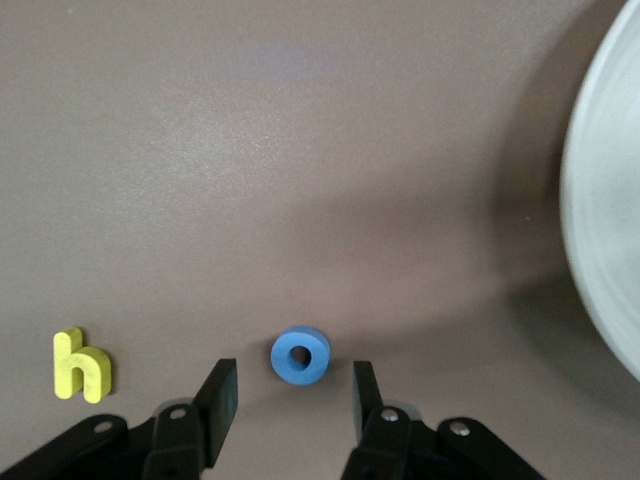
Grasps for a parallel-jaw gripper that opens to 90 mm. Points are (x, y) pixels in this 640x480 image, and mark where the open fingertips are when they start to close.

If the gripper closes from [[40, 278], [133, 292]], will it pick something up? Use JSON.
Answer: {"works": false, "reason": "misses"}

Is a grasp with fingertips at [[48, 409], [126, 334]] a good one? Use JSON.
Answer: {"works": true}

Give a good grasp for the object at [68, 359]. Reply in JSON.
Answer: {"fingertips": [[42, 355], [131, 368]]}

